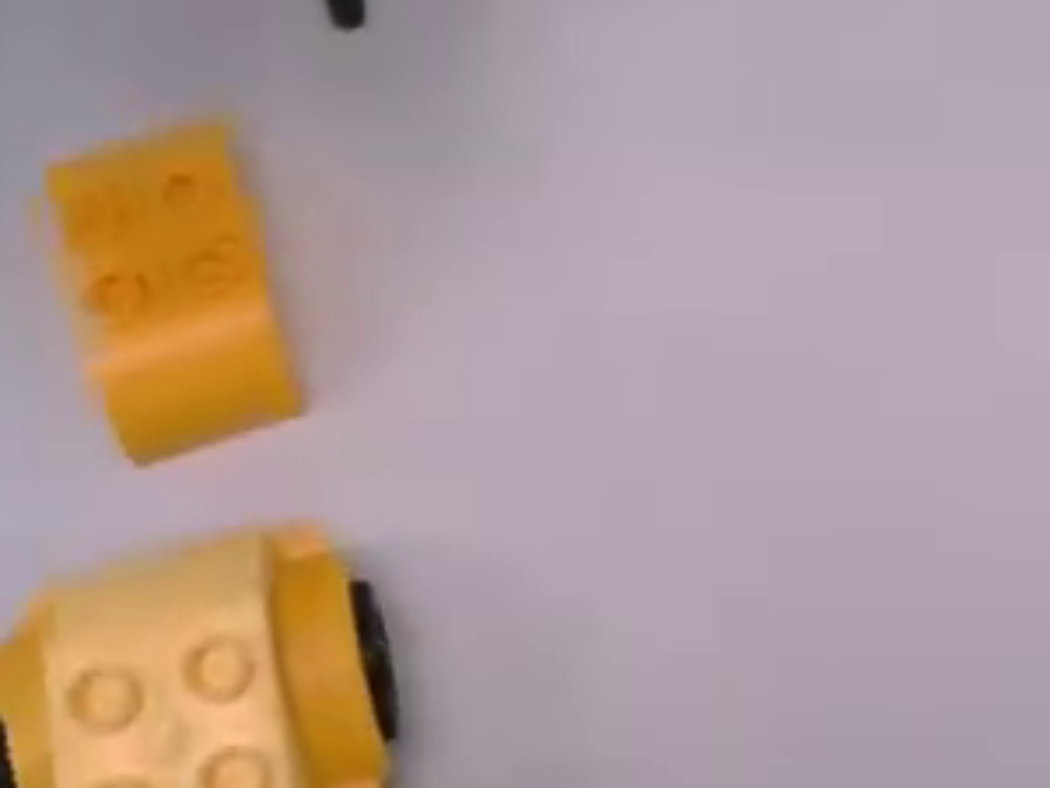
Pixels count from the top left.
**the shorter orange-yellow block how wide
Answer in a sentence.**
The shorter orange-yellow block is approximately 3.3 cm in width.

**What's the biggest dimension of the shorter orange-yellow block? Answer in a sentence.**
Along its longest axis, the shorter orange-yellow block measures 5.6 cm.

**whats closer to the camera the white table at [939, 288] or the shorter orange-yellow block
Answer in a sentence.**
Between the white table and the shorter orange-yellow block, the one that comes first in depth is the shorter orange-yellow block.

